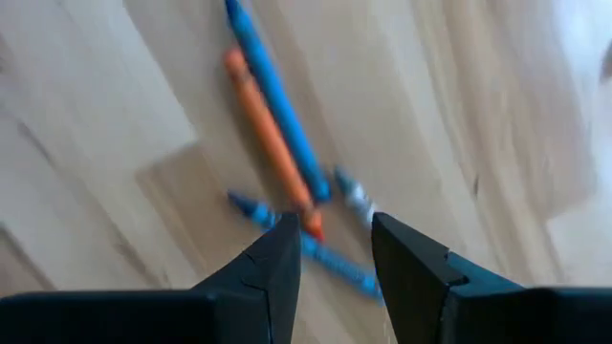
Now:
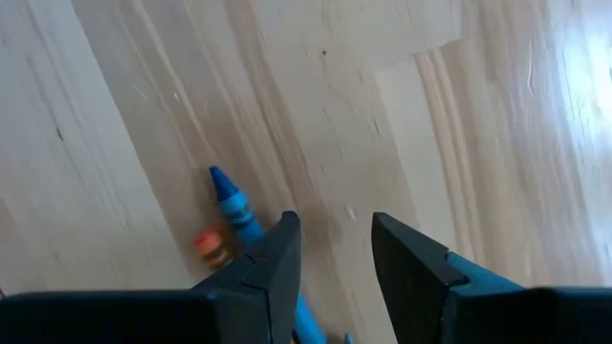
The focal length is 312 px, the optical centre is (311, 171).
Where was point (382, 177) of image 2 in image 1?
[354, 16]
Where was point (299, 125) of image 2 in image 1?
out of view
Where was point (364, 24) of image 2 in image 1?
out of view
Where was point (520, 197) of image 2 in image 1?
[492, 29]
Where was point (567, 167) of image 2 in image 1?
out of view
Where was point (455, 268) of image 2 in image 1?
on the gripper
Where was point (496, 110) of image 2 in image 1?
out of view
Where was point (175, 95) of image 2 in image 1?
out of view
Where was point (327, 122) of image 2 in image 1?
out of view
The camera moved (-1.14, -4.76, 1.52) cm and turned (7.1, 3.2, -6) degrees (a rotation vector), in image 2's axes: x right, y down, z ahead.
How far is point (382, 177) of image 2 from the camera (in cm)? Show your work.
Match in image 1: (354, 16)
Lens distortion: small
Corrected for the turn = (354, 16) rotated by (-7.1, -3.2, 6) degrees = (348, 67)
Shift in y = 67 - 177 = -110 px
Pixels from centre = 67 - 171 = -104 px
Depth = (focal length * move down - pixels from centre * move ahead) / shift = (312 * (-4.76) - (-104) * 1.52) / (-110) = (-1485.12 - (-158.08)) / (-110) = -1327.04 / (-110) = 12.1 cm
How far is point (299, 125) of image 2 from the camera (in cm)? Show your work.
Match in image 1: out of view, so can't triangulate
Depth by eye ~ 11.2 cm
